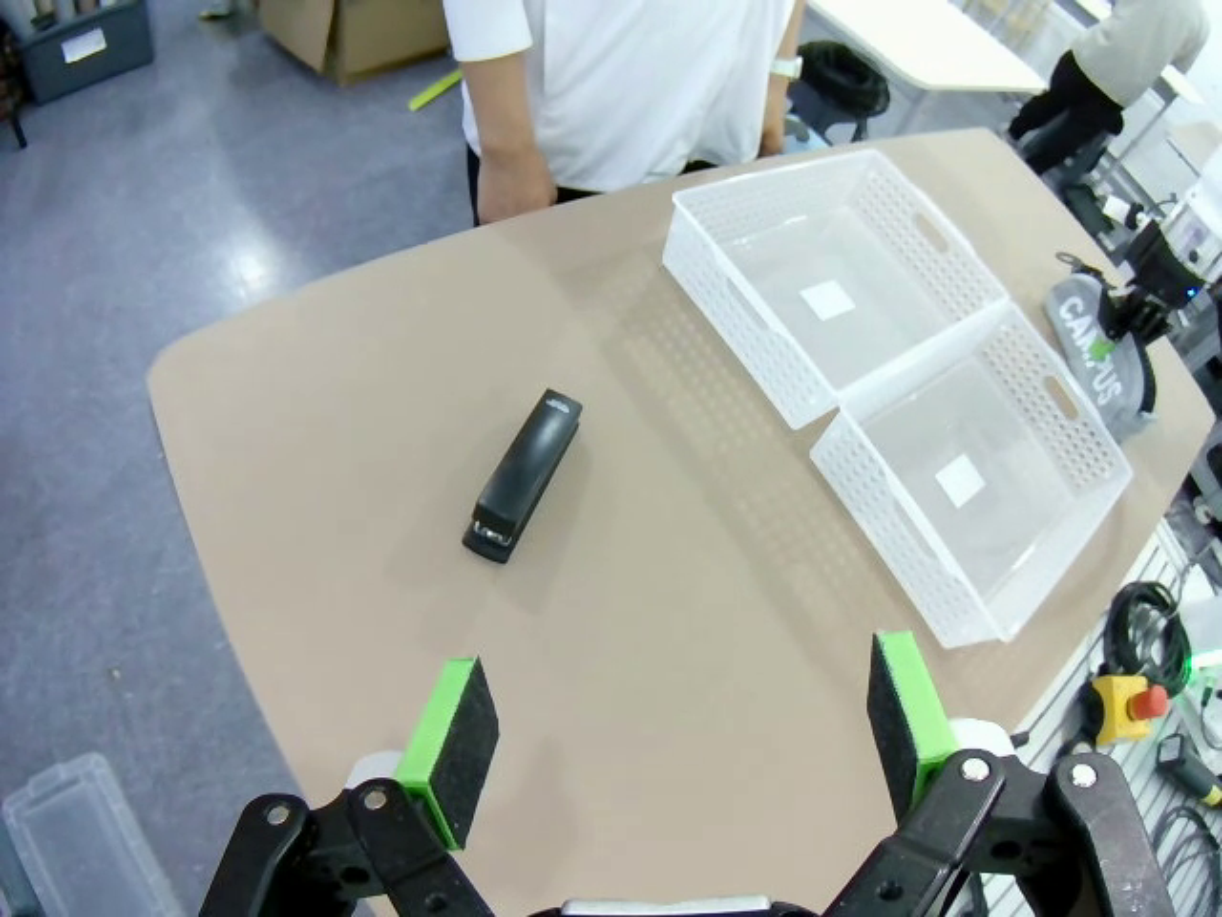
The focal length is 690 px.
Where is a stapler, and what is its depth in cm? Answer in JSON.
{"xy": [526, 476], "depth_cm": 42.0}
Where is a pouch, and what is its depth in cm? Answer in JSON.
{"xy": [1089, 339], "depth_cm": 66.2}
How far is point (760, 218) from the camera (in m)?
0.624
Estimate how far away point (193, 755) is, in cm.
103.6
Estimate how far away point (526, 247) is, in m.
0.565
